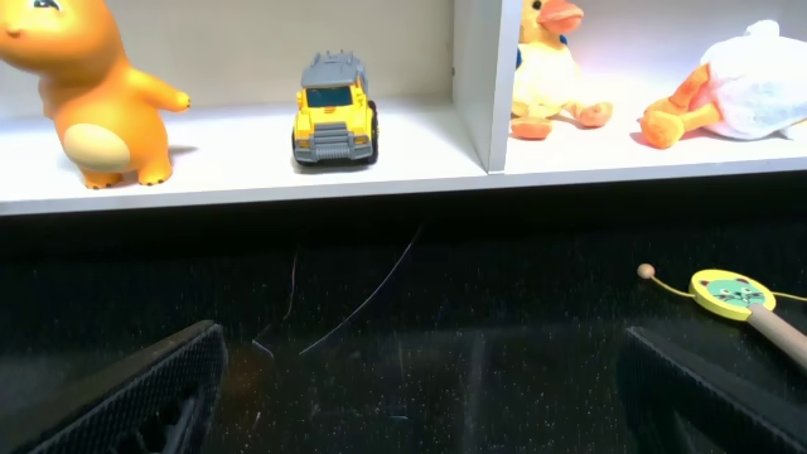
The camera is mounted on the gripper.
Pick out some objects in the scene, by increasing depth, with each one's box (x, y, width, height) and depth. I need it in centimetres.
orange dinosaur figurine: [0, 0, 190, 189], 27.2 cm
yellow toy truck: [291, 52, 87, 114], 28.4 cm
white plush toy: [642, 20, 165, 128], 29.2 cm
white shelf: [504, 86, 303, 99], 31.8 cm
white shelf: [0, 100, 487, 116], 34.3 cm
yellow duck plush: [511, 0, 102, 140], 35.6 cm

